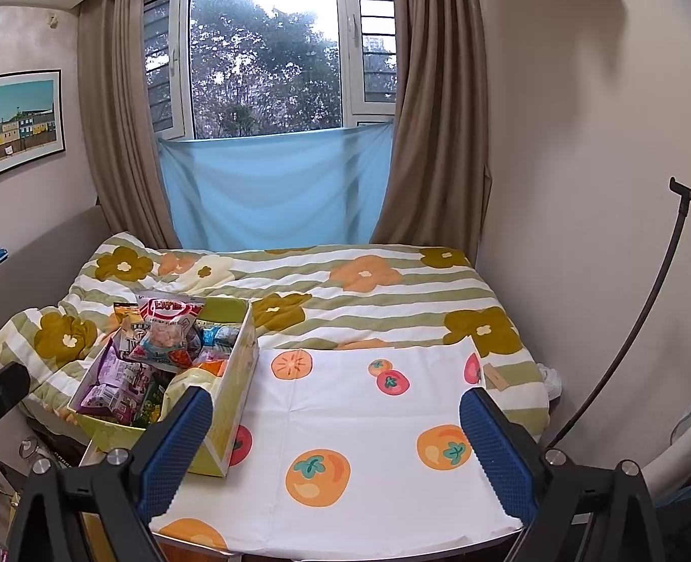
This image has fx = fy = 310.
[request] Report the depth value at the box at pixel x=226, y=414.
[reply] roughly 15.2 inches
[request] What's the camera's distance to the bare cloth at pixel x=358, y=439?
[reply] roughly 17.0 inches
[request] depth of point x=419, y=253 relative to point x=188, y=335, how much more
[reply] roughly 39.7 inches
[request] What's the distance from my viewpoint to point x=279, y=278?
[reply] roughly 50.2 inches
